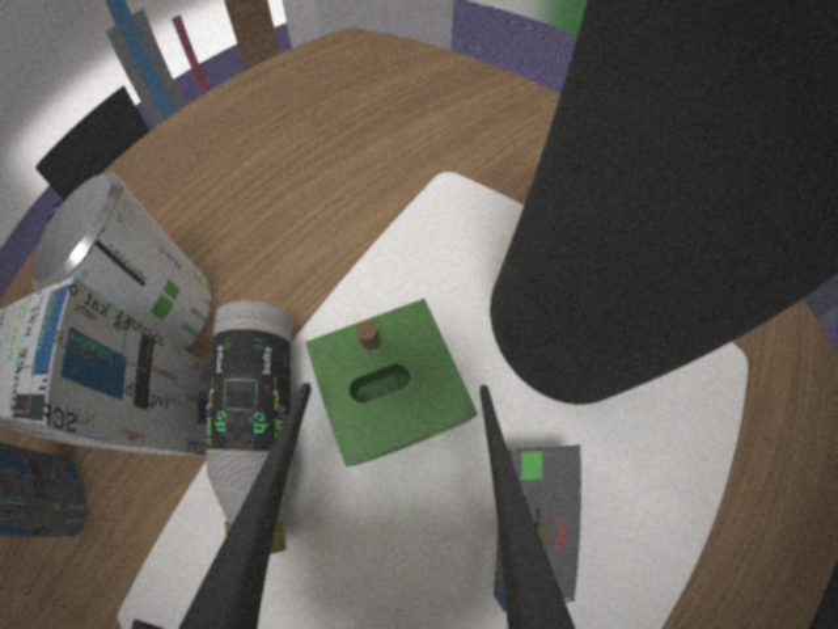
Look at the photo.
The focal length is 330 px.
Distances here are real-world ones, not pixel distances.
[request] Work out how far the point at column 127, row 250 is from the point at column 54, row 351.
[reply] 72 mm
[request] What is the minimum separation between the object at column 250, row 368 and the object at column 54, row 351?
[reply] 10 mm
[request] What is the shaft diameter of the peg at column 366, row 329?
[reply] 9 mm
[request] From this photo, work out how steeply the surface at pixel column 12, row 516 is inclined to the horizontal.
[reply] 90 degrees
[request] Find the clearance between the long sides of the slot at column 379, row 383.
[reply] 12 mm
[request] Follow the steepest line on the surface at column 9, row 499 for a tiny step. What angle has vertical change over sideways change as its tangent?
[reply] 90 degrees
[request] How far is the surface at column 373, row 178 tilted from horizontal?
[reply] 0 degrees
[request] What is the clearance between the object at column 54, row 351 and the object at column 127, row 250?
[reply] 8 mm
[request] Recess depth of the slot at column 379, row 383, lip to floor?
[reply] 17 mm
